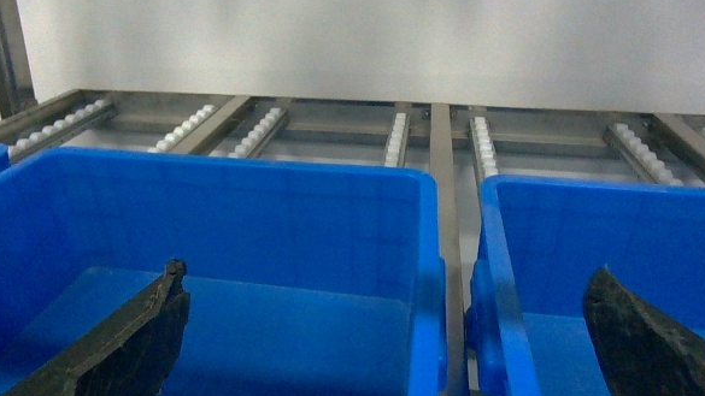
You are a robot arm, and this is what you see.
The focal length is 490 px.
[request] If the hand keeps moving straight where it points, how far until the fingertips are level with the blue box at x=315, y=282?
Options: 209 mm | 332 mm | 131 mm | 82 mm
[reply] 332 mm
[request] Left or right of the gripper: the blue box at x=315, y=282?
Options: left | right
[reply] left
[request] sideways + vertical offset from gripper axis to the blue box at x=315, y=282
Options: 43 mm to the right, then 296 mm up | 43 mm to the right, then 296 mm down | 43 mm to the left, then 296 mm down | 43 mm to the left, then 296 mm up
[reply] 43 mm to the left, then 296 mm down
